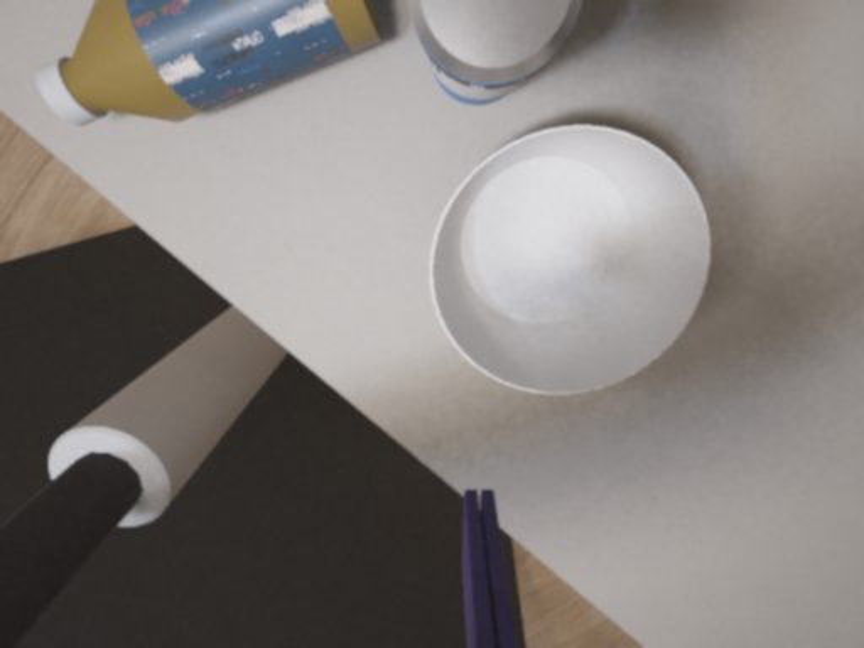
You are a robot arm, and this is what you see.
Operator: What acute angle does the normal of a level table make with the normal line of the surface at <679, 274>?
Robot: 84 deg.
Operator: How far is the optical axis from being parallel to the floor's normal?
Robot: 21 deg.
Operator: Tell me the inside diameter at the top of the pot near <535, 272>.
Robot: 5.1 inches.
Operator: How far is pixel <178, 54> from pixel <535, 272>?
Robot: 8.5 inches.
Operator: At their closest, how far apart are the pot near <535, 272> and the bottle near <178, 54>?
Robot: 3.0 inches.
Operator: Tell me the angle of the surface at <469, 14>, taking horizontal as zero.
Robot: 0 deg.
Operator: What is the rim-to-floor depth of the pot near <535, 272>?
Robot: 2.6 inches.
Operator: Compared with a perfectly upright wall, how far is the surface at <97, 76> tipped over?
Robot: 60 deg.
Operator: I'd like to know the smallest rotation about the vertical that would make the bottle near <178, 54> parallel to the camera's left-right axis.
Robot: 19 deg.
